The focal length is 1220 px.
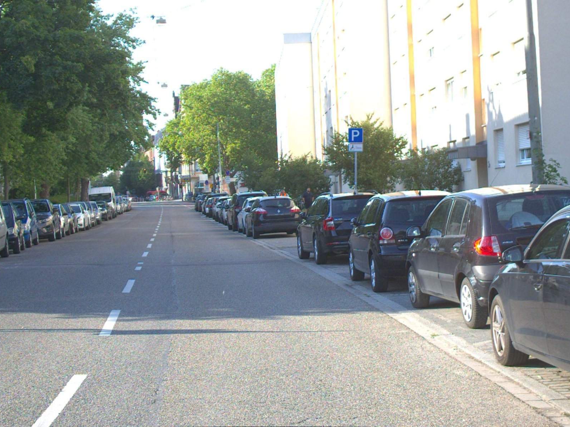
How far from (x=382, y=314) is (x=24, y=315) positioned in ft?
15.9

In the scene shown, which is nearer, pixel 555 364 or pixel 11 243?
pixel 555 364

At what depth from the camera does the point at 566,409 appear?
8.89 meters

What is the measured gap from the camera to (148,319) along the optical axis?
15.9 metres

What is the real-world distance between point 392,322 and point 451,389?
5.14 meters

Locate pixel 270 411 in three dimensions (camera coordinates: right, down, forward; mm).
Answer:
(-108, 1452, 9001)

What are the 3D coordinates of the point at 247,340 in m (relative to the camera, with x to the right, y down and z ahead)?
(-0.42, 1.40, 13.54)

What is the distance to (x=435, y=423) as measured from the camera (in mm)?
8520

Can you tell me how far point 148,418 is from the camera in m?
8.64

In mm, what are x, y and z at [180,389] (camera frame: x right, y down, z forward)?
(-868, 1447, 10072)

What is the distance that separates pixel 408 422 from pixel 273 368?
294 cm

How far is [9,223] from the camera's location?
3140 centimetres

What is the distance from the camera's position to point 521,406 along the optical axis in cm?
908

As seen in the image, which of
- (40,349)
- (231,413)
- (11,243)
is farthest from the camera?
(11,243)

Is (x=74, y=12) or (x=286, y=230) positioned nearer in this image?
(x=286, y=230)

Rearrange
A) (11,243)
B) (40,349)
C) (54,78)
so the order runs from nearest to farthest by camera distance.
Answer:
(40,349)
(11,243)
(54,78)

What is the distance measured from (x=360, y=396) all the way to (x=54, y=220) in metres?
36.9

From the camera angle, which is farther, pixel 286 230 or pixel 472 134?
pixel 472 134

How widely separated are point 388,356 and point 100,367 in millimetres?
2800

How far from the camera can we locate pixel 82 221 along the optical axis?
5655 centimetres

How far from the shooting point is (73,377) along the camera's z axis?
10.8 metres

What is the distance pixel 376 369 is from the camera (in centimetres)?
1113

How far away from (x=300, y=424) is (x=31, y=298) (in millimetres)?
11435
